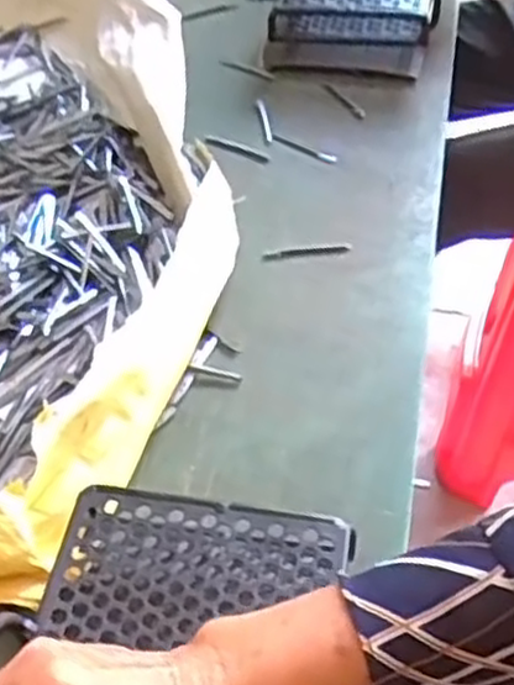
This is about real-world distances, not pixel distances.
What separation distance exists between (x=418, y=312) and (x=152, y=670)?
15.39 inches

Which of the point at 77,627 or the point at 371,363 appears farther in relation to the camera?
the point at 371,363

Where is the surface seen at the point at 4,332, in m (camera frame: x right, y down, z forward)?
(-0.183, -0.007, 0.620)

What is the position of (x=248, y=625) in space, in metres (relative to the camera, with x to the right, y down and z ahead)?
(-0.003, 0.116, 0.344)

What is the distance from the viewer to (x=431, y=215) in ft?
2.360

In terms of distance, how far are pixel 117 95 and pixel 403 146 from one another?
0.878 feet

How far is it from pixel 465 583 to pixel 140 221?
0.439 m

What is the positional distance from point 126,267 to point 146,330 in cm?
9.3

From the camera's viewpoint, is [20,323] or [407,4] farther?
[407,4]

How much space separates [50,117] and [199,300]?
29.6cm

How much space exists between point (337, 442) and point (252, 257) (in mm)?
189

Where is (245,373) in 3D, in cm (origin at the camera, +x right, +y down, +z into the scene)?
(-0.8, 2.2, 60.0)

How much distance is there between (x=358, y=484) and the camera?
536mm

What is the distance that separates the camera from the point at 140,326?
586 mm

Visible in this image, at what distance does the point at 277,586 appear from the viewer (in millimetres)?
414

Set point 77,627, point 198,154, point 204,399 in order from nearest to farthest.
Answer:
point 77,627, point 204,399, point 198,154

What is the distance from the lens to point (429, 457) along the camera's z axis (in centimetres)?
128.1

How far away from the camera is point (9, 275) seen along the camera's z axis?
65.5 centimetres

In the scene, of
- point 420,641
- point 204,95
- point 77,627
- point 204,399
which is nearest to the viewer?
point 420,641

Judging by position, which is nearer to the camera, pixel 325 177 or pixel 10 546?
pixel 10 546

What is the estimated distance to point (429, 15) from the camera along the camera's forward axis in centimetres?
85.3

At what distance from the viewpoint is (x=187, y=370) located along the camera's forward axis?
602 millimetres

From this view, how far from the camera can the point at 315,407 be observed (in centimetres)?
57.7
